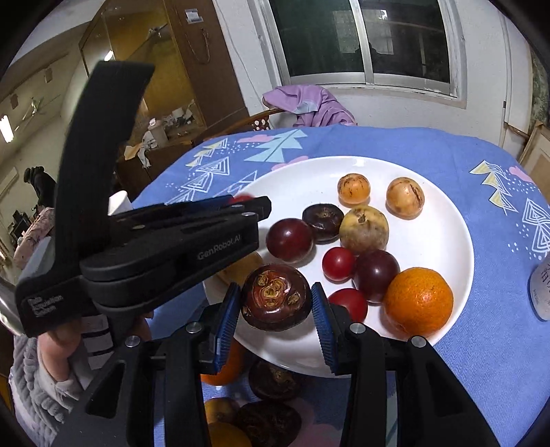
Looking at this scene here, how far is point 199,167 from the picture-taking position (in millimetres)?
425

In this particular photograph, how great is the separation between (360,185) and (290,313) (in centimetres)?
16.0

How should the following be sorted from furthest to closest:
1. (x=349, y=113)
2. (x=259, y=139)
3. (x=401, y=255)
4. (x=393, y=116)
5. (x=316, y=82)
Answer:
(x=316, y=82), (x=393, y=116), (x=349, y=113), (x=259, y=139), (x=401, y=255)

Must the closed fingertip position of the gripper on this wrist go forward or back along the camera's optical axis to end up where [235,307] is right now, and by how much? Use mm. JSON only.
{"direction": "back", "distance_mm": 25}

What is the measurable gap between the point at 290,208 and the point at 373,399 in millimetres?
224

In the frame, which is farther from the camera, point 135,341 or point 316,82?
point 316,82

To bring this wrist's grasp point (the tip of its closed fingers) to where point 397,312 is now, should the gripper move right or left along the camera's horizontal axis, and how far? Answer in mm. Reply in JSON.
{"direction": "right", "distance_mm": 69}

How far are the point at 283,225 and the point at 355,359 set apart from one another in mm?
127

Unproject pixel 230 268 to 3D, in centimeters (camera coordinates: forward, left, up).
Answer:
(16.2, 3.6, -2.6)

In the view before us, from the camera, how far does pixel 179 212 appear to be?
0.500 feet

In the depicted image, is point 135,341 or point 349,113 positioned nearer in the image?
point 135,341

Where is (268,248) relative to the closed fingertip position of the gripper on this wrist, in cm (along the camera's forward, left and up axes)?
(5.0, 0.8, 2.5)

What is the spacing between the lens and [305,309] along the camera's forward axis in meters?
0.111

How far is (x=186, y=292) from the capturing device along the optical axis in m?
0.208

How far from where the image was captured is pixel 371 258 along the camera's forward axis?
0.139m

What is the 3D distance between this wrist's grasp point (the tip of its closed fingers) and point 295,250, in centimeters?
5.0

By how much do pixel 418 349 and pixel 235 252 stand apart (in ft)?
0.289

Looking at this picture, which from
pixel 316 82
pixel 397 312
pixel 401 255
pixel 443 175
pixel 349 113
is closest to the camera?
pixel 397 312

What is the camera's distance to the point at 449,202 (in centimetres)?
16.2

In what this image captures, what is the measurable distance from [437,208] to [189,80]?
1142 millimetres

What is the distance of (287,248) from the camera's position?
17.0 centimetres

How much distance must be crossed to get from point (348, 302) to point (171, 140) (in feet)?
4.271

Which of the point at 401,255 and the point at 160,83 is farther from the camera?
the point at 160,83

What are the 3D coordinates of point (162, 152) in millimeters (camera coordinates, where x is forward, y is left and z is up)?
(1043, 668, 477)

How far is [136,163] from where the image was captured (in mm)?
1194

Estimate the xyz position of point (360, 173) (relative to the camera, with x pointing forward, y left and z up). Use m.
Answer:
(0.249, -0.108, 0.079)

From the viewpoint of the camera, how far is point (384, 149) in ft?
1.012
